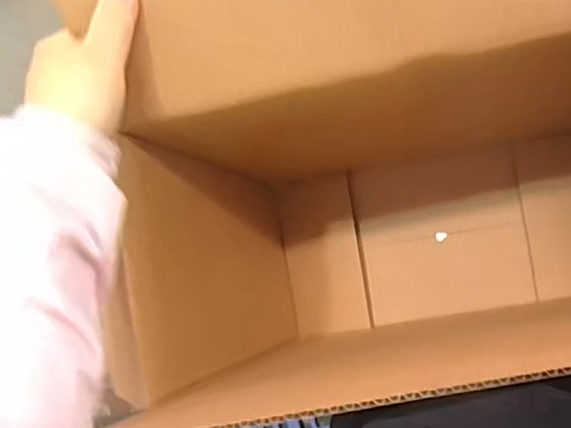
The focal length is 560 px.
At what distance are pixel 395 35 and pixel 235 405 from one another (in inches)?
11.46

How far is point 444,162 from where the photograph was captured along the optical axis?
0.674 metres

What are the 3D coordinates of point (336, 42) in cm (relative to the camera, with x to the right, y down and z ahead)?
(4.1, -11.4, 39.6)

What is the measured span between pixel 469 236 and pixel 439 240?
0.126 feet

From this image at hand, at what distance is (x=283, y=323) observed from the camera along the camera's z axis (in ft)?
2.177

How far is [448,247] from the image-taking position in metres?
0.679

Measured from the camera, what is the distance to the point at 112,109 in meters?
0.402

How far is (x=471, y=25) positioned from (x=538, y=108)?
0.299 m

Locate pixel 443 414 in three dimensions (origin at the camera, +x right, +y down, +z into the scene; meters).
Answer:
(0.072, 0.091, 0.239)

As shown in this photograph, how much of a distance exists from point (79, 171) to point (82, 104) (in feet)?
0.153

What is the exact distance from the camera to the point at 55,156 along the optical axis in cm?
36.4

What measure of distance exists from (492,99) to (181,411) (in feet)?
1.538

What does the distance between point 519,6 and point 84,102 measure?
27.5 cm

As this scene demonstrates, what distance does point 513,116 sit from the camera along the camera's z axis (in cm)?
62.5

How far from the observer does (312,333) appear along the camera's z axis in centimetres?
73.0

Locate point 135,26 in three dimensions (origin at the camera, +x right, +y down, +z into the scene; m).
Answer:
(-0.084, -0.115, 0.404)

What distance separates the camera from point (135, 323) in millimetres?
435

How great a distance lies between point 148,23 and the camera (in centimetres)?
40.6
